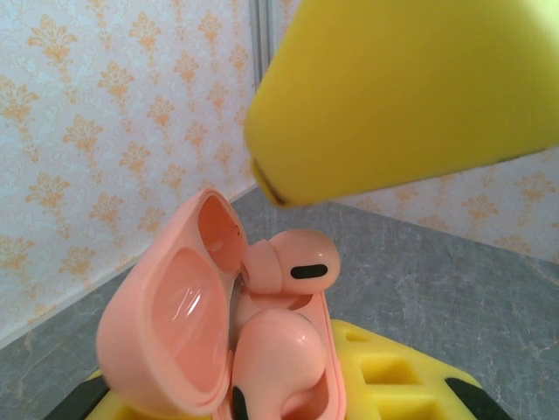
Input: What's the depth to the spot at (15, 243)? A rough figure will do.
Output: About 18 inches
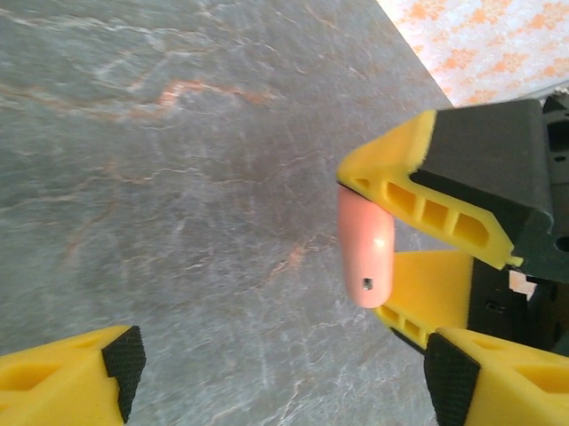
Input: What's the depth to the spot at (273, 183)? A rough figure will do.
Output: About 8 inches
